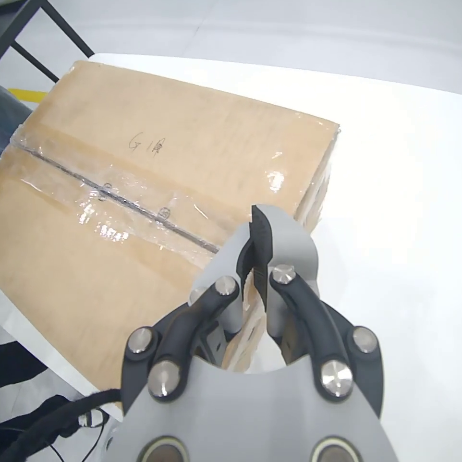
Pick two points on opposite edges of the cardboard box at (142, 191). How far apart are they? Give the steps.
Real size ≈ 24.9 cm
Endpoints: (16, 305), (247, 98)
Size in the image = √((247 − 16)² + (305 − 98)²) = 310 px
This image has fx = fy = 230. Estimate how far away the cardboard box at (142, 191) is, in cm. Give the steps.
Distance = focal length × real size ÷ size in the image = 230 × 24.9 ÷ 310 = 18.5 cm
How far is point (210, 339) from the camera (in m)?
0.075
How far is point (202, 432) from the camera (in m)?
0.049
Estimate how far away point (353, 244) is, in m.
0.297
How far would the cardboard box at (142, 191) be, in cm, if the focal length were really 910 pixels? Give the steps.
Distance = focal length × real size ÷ size in the image = 910 × 24.9 ÷ 310 = 73.1 cm
